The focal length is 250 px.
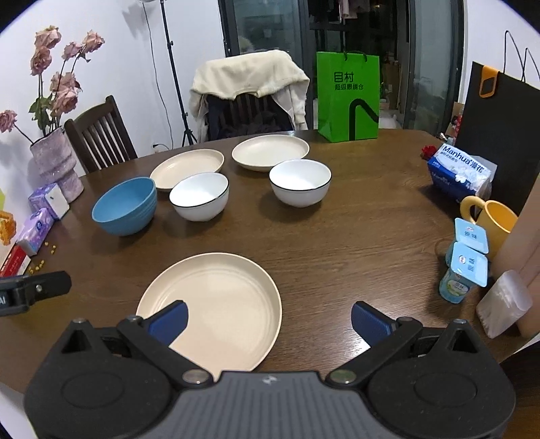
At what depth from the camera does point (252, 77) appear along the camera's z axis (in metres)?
1.191

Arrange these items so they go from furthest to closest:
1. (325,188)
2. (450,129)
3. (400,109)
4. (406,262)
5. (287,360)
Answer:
(400,109), (450,129), (325,188), (406,262), (287,360)

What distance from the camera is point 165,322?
0.342 ft

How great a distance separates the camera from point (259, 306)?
32.4cm

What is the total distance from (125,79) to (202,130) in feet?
2.084

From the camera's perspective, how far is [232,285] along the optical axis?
349 mm

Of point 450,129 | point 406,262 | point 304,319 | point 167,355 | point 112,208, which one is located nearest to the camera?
point 167,355

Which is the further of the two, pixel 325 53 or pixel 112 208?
pixel 325 53

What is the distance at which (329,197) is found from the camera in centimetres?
49.3

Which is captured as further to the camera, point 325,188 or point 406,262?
point 325,188

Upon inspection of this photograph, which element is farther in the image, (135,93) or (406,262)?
(135,93)

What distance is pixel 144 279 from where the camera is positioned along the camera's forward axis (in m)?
0.380

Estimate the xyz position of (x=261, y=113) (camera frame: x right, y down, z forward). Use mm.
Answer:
(-59, -778, 1359)

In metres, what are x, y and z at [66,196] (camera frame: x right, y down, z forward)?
(-0.655, -0.152, 0.595)

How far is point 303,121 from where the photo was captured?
4.635 feet

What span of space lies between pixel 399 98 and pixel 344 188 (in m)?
3.857

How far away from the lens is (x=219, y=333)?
0.304m

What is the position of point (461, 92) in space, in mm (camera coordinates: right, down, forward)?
(2039, -1620, 1722)

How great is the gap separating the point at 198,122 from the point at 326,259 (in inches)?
52.08

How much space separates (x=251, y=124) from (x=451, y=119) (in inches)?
88.62

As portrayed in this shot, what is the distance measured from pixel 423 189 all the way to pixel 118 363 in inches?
24.13

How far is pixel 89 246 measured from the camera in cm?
45.5

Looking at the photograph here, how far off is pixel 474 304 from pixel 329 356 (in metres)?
0.249
